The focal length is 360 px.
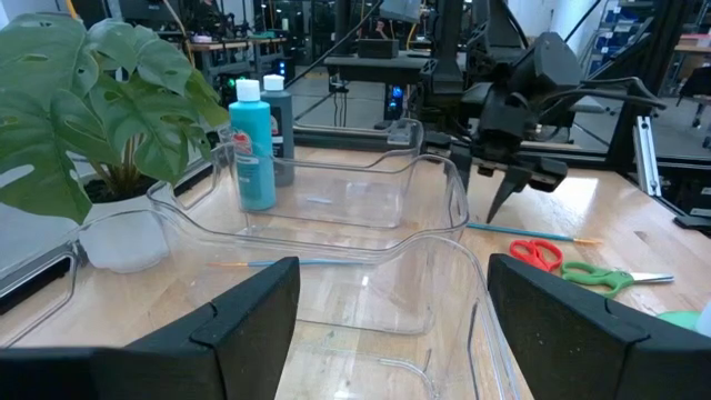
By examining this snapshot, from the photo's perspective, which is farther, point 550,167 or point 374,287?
point 550,167

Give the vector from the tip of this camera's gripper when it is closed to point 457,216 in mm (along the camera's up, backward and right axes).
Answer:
(9, -184, 71)

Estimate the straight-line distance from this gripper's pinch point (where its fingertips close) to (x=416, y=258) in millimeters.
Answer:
167

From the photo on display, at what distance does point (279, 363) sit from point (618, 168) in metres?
0.804

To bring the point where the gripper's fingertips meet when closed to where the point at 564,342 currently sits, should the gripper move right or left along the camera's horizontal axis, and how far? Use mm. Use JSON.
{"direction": "right", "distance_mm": 32}

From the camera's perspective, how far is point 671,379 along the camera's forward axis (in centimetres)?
5.1

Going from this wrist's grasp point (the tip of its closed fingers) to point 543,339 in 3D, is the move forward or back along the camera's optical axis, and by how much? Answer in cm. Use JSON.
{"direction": "back", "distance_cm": 3.0}

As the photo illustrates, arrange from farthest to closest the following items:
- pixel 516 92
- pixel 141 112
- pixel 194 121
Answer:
pixel 516 92, pixel 194 121, pixel 141 112

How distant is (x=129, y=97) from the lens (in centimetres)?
26.8

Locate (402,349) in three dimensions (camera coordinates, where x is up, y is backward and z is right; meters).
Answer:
(-0.118, -0.290, 0.036)

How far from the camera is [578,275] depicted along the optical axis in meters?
0.375

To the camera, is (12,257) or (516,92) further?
(516,92)

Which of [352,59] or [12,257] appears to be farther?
[352,59]

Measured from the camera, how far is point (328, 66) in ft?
3.897

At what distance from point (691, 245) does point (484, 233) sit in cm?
25.6

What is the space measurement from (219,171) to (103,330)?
190 millimetres

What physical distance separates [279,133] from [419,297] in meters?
0.335

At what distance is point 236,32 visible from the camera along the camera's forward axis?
4.783 m

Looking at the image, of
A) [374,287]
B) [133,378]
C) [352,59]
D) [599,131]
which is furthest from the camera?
[352,59]

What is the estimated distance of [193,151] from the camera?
327mm

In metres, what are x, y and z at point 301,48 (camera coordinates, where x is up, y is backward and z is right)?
(2.132, -4.923, -0.780)

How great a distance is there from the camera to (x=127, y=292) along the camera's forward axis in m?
0.337

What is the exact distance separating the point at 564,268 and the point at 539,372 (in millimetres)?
356

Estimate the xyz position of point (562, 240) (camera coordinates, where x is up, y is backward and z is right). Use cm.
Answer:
(-4.6, -44.8, 25.6)

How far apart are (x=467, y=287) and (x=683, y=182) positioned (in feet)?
2.042

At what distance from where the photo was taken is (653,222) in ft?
1.628

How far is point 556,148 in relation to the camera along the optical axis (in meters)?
0.764
